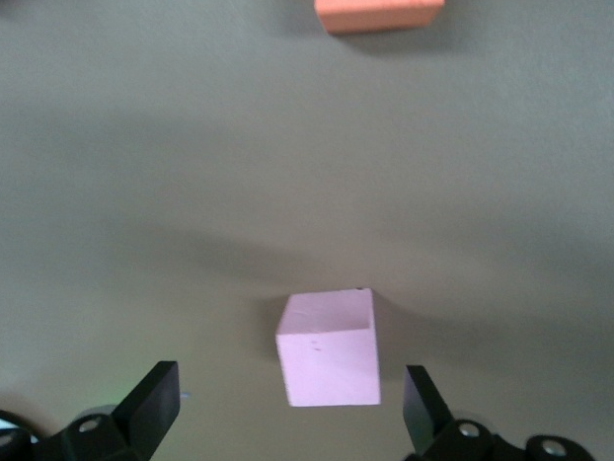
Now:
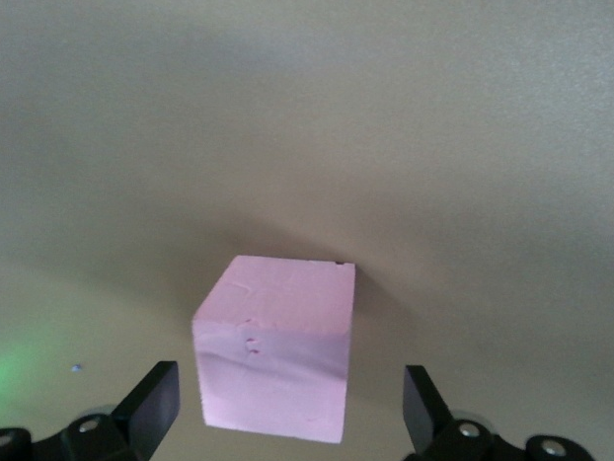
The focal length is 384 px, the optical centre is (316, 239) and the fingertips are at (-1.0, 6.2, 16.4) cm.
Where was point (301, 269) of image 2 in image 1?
[335, 297]
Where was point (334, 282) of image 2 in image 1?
[358, 301]
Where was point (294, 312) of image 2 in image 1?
[337, 323]
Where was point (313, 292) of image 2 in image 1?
[346, 309]
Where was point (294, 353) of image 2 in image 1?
[342, 347]
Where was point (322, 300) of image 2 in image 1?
[353, 313]
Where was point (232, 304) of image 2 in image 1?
[297, 323]
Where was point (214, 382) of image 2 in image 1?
[294, 374]
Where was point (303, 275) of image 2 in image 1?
[337, 300]
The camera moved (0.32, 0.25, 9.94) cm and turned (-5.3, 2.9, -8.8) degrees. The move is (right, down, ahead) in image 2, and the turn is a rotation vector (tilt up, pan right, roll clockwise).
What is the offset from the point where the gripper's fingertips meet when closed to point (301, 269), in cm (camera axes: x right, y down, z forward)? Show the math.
Match in image 1: (335, 297)
Lens distortion: small
With the camera's turn undone = (335, 297) rotated by (5.3, -2.9, 8.8) degrees = (309, 262)
Parallax in x = 309 - 301 = 8 px, too small to triangulate
Estimated depth: about 18.8 cm
Right of the camera = (x - centre x) * depth / focal length = (301 - 316) * 18.8 / 384 = -0.7 cm
Down from the camera = (y - centre y) * depth / focal length = (269 - 239) * 18.8 / 384 = 1.5 cm
Offset = (right, down, depth) - fingertips = (-0.7, 1.5, 18.8) - (-1.0, 6.2, 16.4) = (0.3, -4.7, 2.4) cm
Is that point where the fingertips would close? no
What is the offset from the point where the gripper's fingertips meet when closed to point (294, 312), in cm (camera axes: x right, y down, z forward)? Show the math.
Match in image 1: (337, 323)
Lens distortion: small
With the camera's turn undone = (337, 323) rotated by (5.3, -2.9, 8.8) degrees = (307, 287)
Parallax in y = 287 - 312 = -25 px
Pixels from centre = 287 - 239 = 48 px
Depth = (focal length * move down - pixels from centre * move ahead) / parallax = (384 * 0.25 - 48 * 9.94) / (-25) = (96 - 477.12) / (-25) = -381.12 / (-25) = 15.2 cm
Right of the camera = (x - centre x) * depth / focal length = (294 - 316) * 15.2 / 384 = -0.9 cm
Down from the camera = (y - centre y) * depth / focal length = (312 - 239) * 15.2 / 384 = 2.9 cm
Offset = (right, down, depth) - fingertips = (-0.9, 2.9, 15.2) - (-1.0, 6.2, 16.4) = (0.1, -3.3, -1.2) cm
Is that point where the fingertips would close? no
